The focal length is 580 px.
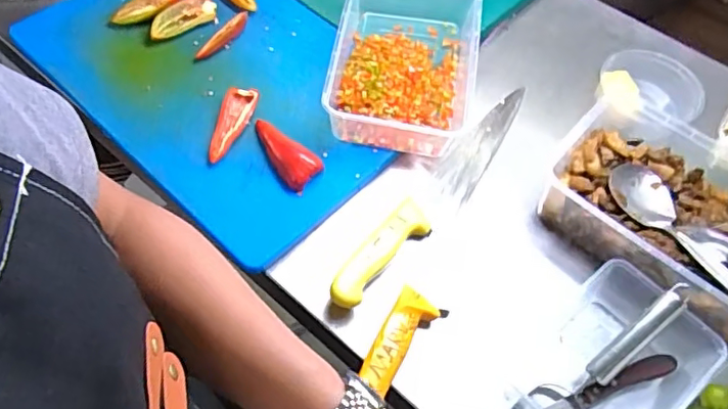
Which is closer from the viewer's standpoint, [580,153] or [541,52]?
[580,153]

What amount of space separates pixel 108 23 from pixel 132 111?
14.2 centimetres

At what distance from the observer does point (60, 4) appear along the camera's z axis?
0.70 m

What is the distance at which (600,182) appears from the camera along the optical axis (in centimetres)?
61.5

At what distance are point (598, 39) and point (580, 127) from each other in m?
0.24

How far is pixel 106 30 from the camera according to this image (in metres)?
0.69

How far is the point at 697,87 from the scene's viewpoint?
0.74m

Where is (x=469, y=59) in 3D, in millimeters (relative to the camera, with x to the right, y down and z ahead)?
(122, -170, 697)

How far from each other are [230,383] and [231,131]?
0.33 metres

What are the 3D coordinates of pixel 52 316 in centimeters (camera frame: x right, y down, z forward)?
(-10.9, 3.9, 19.7)

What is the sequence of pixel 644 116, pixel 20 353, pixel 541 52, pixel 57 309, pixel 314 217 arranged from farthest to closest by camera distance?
1. pixel 541 52
2. pixel 644 116
3. pixel 314 217
4. pixel 57 309
5. pixel 20 353

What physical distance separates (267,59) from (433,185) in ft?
0.80

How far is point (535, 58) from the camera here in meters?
0.77

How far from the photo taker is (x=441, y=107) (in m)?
0.66

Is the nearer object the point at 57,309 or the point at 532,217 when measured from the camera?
the point at 57,309

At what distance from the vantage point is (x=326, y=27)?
723 mm

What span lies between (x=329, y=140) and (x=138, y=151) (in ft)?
0.67

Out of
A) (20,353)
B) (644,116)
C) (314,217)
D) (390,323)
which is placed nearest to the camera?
(20,353)

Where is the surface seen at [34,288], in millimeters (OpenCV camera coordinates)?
(-114, 29, 193)

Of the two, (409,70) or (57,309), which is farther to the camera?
(409,70)

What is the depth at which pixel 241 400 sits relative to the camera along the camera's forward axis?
0.35 m

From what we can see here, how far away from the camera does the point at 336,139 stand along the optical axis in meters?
0.63

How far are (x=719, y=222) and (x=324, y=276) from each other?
0.38 metres
